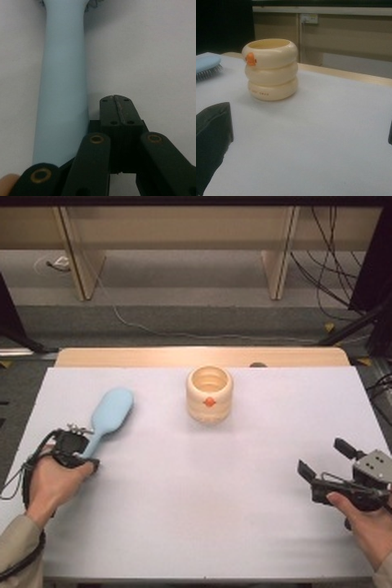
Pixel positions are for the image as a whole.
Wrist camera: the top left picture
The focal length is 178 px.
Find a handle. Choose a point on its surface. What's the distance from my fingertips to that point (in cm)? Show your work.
Where the fingertips would meet: at (114, 109), depth: about 11.4 cm
Handle: at (63, 94), depth: about 7.9 cm
Forward = object depth - fingertip depth = 7.9 - 11.4 = -3.5 cm
Right of the fingertips: about -2.6 cm
Down from the fingertips: about -0.9 cm
Straight-line distance = sqrt(forward^2 + right^2 + down^2) = sqrt((-3.5)^2 + (-2.6)^2 + (-0.9)^2) = 4.5 cm
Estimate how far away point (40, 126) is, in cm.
7.7
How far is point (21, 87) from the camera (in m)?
0.113
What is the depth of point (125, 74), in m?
0.119
